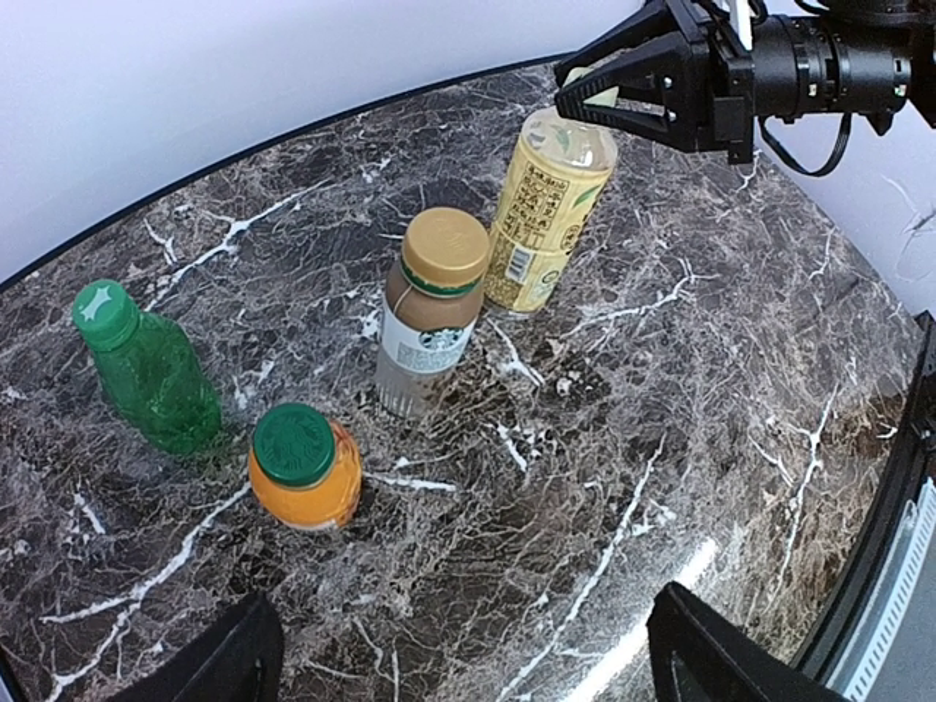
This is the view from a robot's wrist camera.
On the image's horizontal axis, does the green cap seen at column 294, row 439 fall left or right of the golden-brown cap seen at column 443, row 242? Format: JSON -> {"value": "left"}
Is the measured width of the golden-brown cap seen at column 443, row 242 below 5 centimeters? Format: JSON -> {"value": true}
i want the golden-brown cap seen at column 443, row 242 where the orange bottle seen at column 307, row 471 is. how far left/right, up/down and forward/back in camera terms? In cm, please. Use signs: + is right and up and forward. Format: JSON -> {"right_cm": -6, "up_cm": -10, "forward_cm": -1}
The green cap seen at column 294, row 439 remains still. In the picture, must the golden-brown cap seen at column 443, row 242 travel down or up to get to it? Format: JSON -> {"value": "down"}
